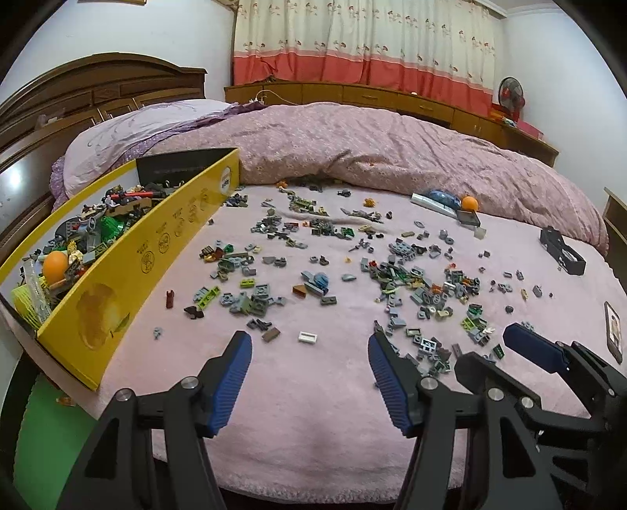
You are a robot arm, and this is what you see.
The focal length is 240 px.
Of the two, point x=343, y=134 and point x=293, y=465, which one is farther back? point x=343, y=134
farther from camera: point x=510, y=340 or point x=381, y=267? point x=381, y=267
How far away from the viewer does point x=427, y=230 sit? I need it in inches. around 14.7 inches
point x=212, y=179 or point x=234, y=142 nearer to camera point x=212, y=179
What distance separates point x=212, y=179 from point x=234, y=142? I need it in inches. around 7.6 inches
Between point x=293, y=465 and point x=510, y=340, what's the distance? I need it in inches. around 7.0 inches
